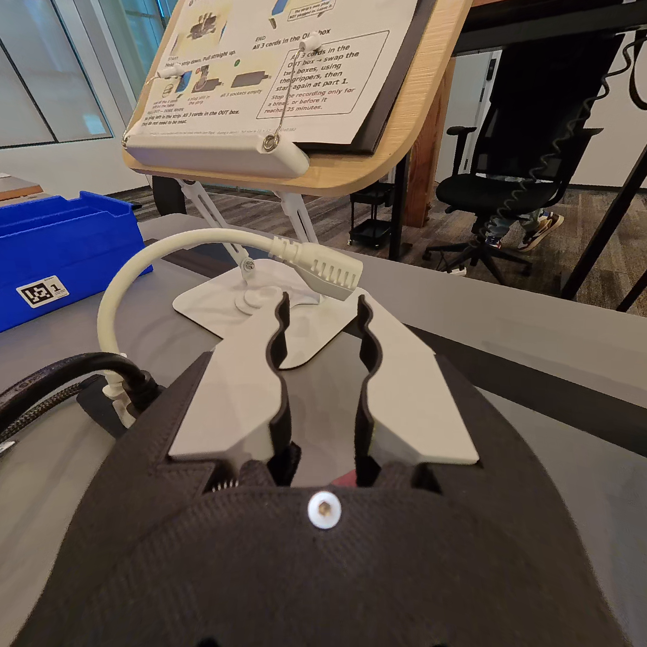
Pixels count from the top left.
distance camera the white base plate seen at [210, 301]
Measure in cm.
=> 35.7 centimeters.
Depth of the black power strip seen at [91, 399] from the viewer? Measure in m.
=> 0.212 meters.
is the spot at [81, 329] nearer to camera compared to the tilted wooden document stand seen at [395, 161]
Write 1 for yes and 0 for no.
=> 0
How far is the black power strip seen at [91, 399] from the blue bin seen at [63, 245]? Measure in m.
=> 0.254 meters.
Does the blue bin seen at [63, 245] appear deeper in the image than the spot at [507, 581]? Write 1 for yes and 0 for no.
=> 1
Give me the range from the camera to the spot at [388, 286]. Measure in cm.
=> 36.6 centimeters.
